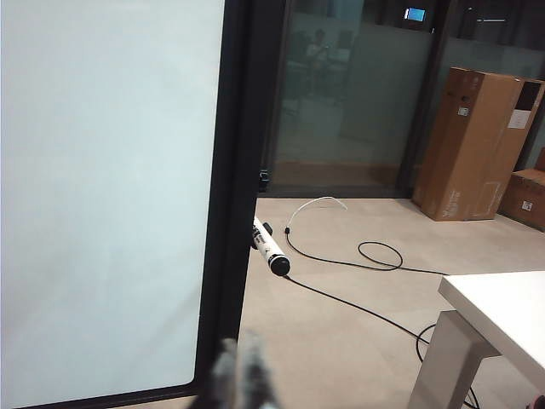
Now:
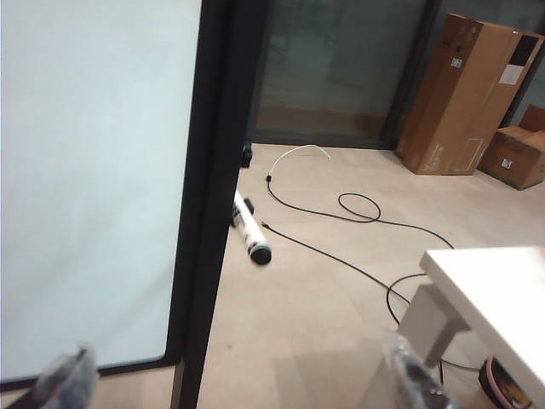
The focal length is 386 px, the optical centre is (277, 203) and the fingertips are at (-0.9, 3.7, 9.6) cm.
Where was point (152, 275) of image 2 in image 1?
[179, 298]
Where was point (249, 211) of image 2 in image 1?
[268, 233]
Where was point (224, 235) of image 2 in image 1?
[246, 253]
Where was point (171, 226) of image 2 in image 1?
[197, 247]
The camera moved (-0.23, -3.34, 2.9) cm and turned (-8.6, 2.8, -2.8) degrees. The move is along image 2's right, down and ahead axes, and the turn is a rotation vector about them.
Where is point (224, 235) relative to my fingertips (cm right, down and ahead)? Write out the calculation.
Same point in image 1: (246, 253)
Lens distortion: small
With the camera's turn undone = (246, 253) rotated by (8.6, -2.8, 2.8) degrees = (226, 193)
Disparity in y = 193 − 235 = -42 px
Pixels from centre = 193 − 203 = -10 px
Depth = (focal length × move down − pixels from centre × move ahead) ÷ disparity = (386 × (-3.34) − (-10) × 2.9) ÷ (-42) = (-1289.24 − (-29)) ÷ (-42) = -1260.24 ÷ (-42) = 30.0 cm
Right of the camera = (x − centre x) × depth ÷ focal length = (224 − 277) × 30.0 ÷ 386 = -4.1 cm
Down from the camera = (y − centre y) × depth ÷ focal length = (235 − 203) × 30.0 ÷ 386 = 2.5 cm
Offset = (right, down, depth) − fingertips = (-4.1, 2.5, 30.0) − (-0.9, 3.7, 9.6) = (-3.2, -1.2, 20.4) cm
Between the fingers? no
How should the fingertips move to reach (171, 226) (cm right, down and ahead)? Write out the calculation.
Same point in image 1: (197, 247)
Lens distortion: small
With the camera's turn undone = (197, 247) rotated by (8.6, -2.8, 2.8) degrees = (177, 185)
Disparity in y = 185 − 226 = -41 px
Pixels from centre = 185 − 203 = -18 px
Depth = (focal length × move down − pixels from centre × move ahead) ÷ disparity = (386 × (-3.34) − (-18) × 2.9) ÷ (-41) = (-1289.24 − (-52.2)) ÷ (-41) = -1237.04 ÷ (-41) = 30.2 cm
Right of the camera = (x − centre x) × depth ÷ focal length = (171 − 277) × 30.2 ÷ 386 = -8.3 cm
Down from the camera = (y − centre y) × depth ÷ focal length = (226 − 203) × 30.2 ÷ 386 = 1.8 cm
Offset = (right, down, depth) − fingertips = (-8.3, 1.8, 30.2) − (-0.9, 3.7, 9.6) = (-7.4, -1.9, 20.6) cm
Between the fingers? no
